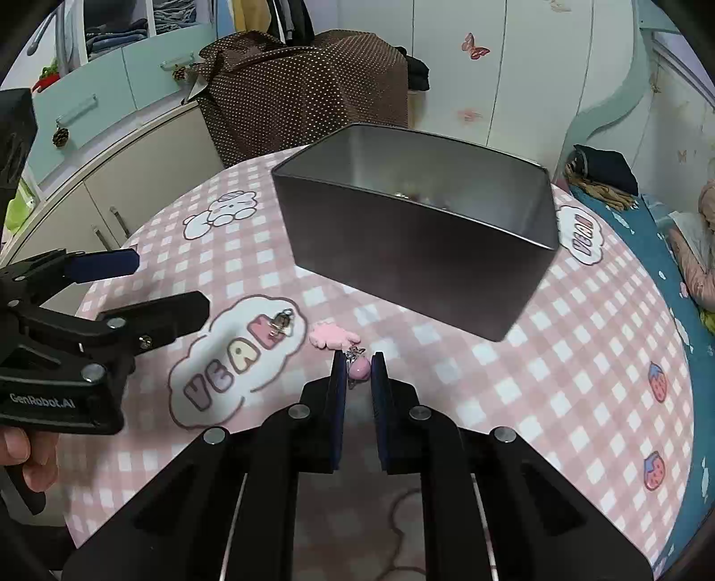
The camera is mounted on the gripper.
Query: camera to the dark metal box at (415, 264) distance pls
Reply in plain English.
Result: Estimated at 126 mm.
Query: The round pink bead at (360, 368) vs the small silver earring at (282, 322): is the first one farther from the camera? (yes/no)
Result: No.
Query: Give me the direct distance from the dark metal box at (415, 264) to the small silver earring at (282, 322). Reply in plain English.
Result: Roughly 80 mm.
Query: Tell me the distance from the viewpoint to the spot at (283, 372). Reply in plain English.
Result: It's about 132 mm away.
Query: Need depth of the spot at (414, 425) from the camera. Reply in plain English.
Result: Its depth is about 73 mm.
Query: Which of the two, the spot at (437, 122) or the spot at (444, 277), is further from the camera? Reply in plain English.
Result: Probably the spot at (437, 122).
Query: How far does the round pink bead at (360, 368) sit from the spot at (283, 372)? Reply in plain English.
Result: Best guess: 39 mm.
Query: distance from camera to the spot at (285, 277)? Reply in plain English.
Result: Roughly 174 mm from the viewpoint.
